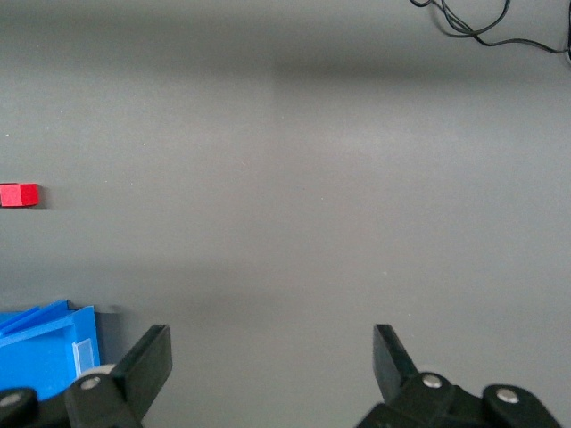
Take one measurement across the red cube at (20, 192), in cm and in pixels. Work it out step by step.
Actual size ≈ 3.8 cm
Opposite edges: (20, 184), (20, 207)
Size in the image = 207 - 184 = 23 px
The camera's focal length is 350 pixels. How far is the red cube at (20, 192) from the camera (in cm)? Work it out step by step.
Distance = focal length · actual size / size in the image = 350 · 3.8 / 23 = 57.8 cm
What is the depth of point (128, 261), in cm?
59.8
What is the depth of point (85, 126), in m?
0.574
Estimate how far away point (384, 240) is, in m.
0.578
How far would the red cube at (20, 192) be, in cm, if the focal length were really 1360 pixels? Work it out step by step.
Distance = focal length · actual size / size in the image = 1360 · 3.8 / 23 = 224.7 cm
